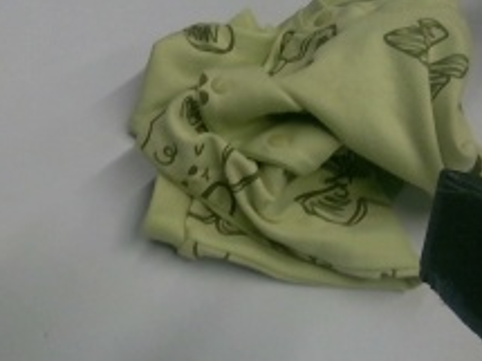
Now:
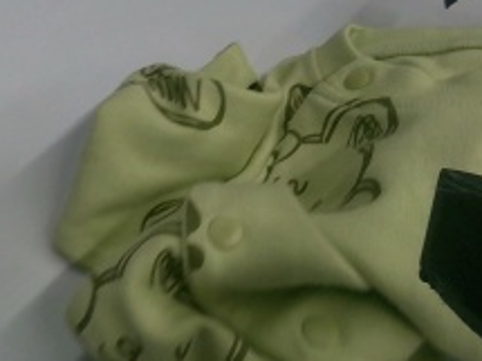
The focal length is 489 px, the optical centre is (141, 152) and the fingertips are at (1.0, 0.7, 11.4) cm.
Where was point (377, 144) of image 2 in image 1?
[320, 45]
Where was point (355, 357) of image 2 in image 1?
[296, 149]
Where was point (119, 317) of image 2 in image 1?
[164, 134]
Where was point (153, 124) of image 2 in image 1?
[188, 52]
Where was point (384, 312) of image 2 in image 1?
[316, 129]
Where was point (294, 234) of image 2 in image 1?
[259, 83]
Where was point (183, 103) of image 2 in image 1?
[207, 39]
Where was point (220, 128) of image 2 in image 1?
[232, 53]
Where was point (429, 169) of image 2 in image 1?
[341, 49]
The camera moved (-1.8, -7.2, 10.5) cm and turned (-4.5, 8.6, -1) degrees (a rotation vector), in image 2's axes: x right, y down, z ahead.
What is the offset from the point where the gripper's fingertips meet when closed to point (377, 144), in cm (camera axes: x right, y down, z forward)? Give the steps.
In image 1: (320, 45)
Lens distortion: small
With the camera's turn undone = (320, 45) rotated by (4.5, -8.6, 1) degrees = (245, 12)
Shift in x = 245 - 377 = -132 px
Pixels from centre = 245 - 141 = 104 px
Depth = (focal length * move right - pixels from centre * move ahead) / shift = (489 * (-1.8) - 104 * 10.5) / (-132) = (-880.2 - 1092) / (-132) = -1972.2 / (-132) = 14.9 cm
Right of the camera = (x - centre x) * depth / focal length = (377 - 141) * 14.9 / 489 = 7.2 cm
Down from the camera = (y - centre y) * depth / focal length = (144 - 152) * 14.9 / 489 = -0.2 cm
From the fingertips = (right, down, depth) - fingertips = (7.2, -0.2, 14.9) - (1.0, 0.7, 11.4) = (6.2, -0.9, 3.5) cm
Between the fingers? no
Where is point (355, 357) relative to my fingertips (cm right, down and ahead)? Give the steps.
In image 1: (296, 149)
Lens distortion: small
With the camera's turn undone = (296, 149) rotated by (4.5, -8.6, 1) degrees = (219, 113)
Shift in y = 113 - 357 = -244 px
Pixels from centre = 113 - 152 = -39 px
Depth = (focal length * move down - pixels from centre * move ahead) / shift = (489 * (-7.2) - (-39) * 10.5) / (-244) = (-3520.8 - (-409.5)) / (-244) = -3111.3 / (-244) = 12.8 cm
Right of the camera = (x - centre x) * depth / focal length = (355 - 141) * 12.8 / 489 = 5.6 cm
Down from the camera = (y - centre y) * depth / focal length = (357 - 152) * 12.8 / 489 = 5.4 cm
From the fingertips = (right, down, depth) - fingertips = (5.6, 5.4, 12.8) - (1.0, 0.7, 11.4) = (4.6, 4.7, 1.4) cm
Between the fingers? no
